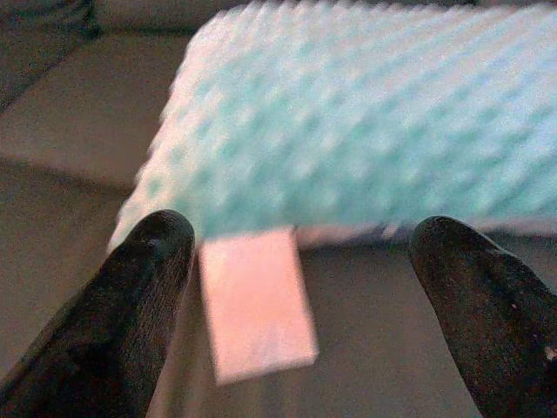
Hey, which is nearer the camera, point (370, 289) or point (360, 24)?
Point (370, 289) is nearer.

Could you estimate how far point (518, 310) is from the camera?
Somewhere near 6.2 cm.

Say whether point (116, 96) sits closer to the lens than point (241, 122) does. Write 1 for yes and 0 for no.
0

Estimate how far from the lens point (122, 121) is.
32.8 cm, roughly.

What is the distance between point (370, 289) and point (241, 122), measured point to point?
roughly 11.2 cm

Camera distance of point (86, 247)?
21.6 cm.

